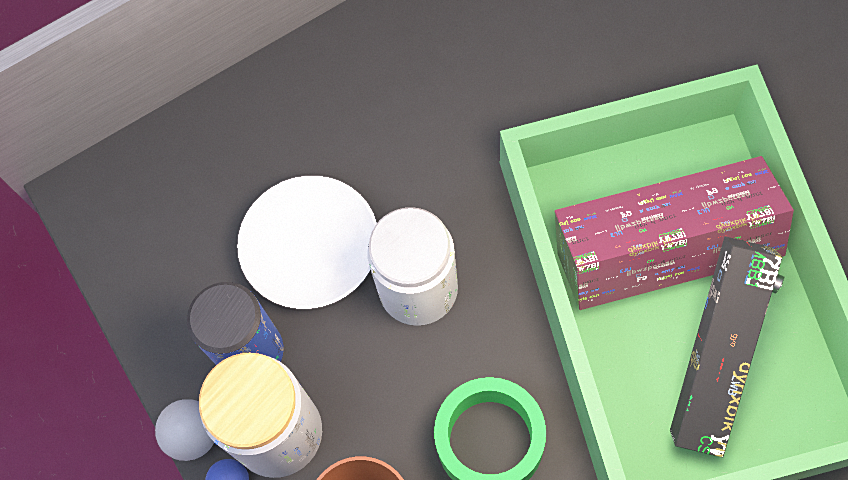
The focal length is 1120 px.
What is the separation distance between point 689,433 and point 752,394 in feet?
0.308

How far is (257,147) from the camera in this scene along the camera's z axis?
1.177 m

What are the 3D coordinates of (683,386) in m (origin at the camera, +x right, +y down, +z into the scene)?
(0.237, 0.134, 1.025)

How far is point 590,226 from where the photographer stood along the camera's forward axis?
3.407ft

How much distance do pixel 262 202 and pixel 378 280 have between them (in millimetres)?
190

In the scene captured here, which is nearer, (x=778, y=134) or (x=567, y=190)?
(x=778, y=134)

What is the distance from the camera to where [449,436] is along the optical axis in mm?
1045

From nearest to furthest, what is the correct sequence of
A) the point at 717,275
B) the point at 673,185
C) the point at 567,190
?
1. the point at 717,275
2. the point at 673,185
3. the point at 567,190

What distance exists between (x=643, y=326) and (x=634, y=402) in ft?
0.247

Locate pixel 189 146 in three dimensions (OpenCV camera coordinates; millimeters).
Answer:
(-247, -99, 1183)

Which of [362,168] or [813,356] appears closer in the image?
[813,356]

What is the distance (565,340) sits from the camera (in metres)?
1.008

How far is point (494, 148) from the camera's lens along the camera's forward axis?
1161 millimetres

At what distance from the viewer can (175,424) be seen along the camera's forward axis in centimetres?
102.1

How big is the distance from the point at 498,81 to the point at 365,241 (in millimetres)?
229

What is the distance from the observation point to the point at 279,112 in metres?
1.190

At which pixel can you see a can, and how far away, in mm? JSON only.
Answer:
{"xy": [232, 323], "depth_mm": 982}

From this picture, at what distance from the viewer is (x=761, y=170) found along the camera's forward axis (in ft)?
3.452
